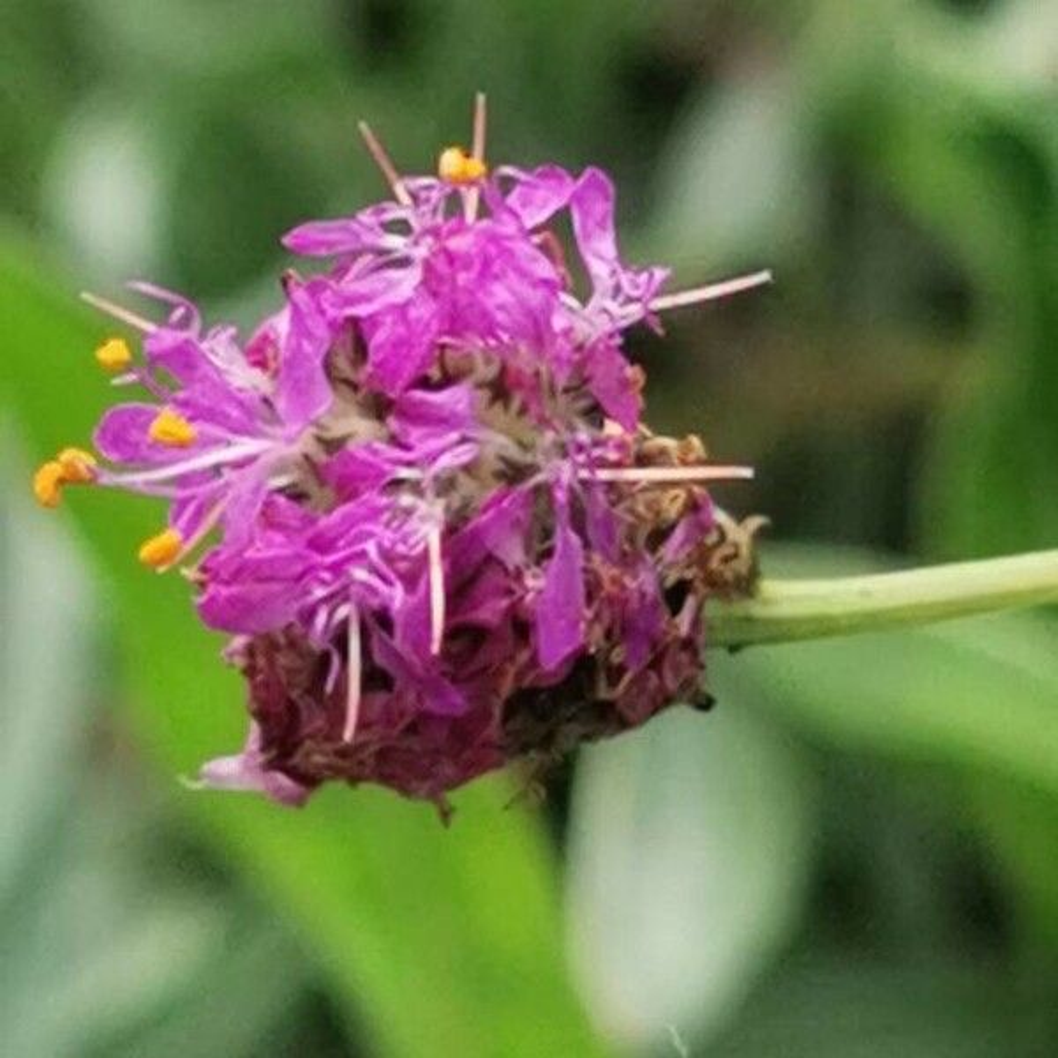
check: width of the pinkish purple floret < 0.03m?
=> yep
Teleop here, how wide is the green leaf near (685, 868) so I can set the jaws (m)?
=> roughly 0.009m
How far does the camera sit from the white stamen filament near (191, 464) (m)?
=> roughly 0.094m
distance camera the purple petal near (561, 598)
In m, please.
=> roughly 0.089m
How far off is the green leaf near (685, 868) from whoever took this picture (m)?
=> roughly 0.156m
